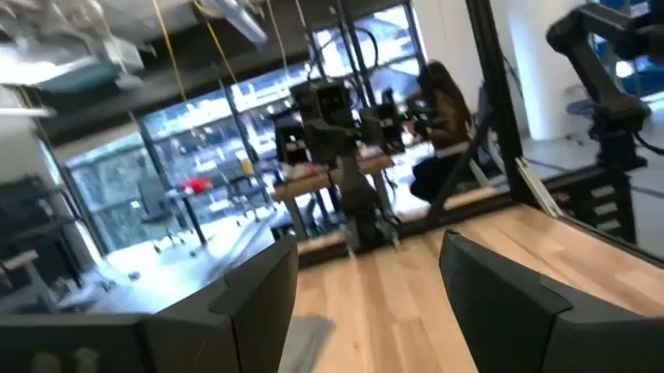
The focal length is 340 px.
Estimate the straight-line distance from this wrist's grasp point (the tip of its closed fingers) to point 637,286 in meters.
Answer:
0.51

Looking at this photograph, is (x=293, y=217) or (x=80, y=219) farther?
(x=80, y=219)

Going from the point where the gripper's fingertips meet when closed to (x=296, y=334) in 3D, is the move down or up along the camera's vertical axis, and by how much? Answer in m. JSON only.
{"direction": "down", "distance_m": 0.214}

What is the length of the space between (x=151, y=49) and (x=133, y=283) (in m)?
2.69

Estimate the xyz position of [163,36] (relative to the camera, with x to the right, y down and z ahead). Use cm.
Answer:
(-200.5, -178.4, 388.2)

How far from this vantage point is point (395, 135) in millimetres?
531

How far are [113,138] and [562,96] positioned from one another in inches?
215.14

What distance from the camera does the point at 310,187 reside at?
2.07 meters

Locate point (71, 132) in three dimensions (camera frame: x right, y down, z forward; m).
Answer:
(-3.299, -0.719, 4.148)

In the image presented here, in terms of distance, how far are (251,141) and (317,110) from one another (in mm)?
3828

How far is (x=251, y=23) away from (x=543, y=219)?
128.99 inches

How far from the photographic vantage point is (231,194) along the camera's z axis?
435.3cm

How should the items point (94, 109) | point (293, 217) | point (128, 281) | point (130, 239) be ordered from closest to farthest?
1. point (293, 217)
2. point (128, 281)
3. point (94, 109)
4. point (130, 239)

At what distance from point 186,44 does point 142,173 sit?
1715 mm

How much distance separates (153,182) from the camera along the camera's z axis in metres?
4.33

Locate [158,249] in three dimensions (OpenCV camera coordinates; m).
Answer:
(-2.379, 0.800, 4.486)

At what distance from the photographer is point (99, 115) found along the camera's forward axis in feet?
13.49

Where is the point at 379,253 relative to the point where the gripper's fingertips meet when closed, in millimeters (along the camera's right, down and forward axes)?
(91, 128, 666)

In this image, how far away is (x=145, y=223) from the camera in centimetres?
445.4

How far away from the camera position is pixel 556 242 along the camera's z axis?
1.933 feet

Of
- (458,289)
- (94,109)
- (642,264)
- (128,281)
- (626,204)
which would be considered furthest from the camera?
(94,109)

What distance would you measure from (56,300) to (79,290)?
1.119ft

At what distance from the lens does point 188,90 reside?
13.245 feet

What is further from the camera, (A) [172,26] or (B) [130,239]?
(B) [130,239]

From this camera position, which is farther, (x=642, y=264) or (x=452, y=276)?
(x=642, y=264)

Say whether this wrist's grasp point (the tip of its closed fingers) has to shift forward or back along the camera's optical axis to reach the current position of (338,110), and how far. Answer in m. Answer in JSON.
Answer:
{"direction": "forward", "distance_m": 0.412}

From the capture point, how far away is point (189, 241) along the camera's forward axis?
4516 millimetres
